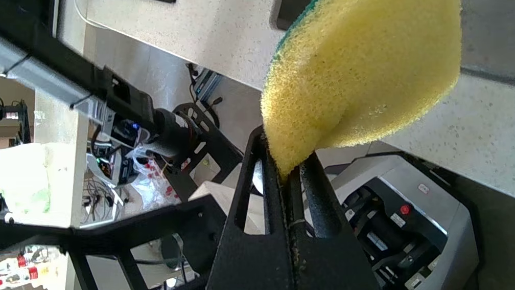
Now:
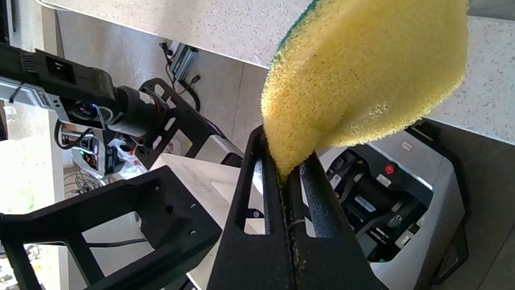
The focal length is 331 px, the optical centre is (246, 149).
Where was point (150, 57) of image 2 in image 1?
[175, 76]
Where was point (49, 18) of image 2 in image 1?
[90, 35]
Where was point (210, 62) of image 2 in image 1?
[232, 86]
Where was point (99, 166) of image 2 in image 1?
[113, 176]
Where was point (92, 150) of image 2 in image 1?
[108, 159]
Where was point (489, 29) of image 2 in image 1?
out of view
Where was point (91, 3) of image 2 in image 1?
[135, 27]
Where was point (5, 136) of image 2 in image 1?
[29, 139]
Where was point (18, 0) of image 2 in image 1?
[64, 16]
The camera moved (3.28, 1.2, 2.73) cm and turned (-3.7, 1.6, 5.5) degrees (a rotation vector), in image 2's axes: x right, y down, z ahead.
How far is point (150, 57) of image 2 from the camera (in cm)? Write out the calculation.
In image 1: (175, 76)
Lens distortion: small
With the camera's turn undone = (175, 76) rotated by (3.7, -1.6, -5.5) degrees = (156, 60)
Parallax in x = 156 - 150 = 6 px, too small to triangulate
Estimated depth ≈ 208.6 cm
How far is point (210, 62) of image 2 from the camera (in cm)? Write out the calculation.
In image 1: (232, 86)
Lens distortion: small
With the camera's turn undone = (232, 86) rotated by (3.7, -1.6, -5.5) degrees = (215, 66)
Parallax in x = 215 - 210 = 5 px, too small to triangulate
Estimated depth ≈ 174.9 cm
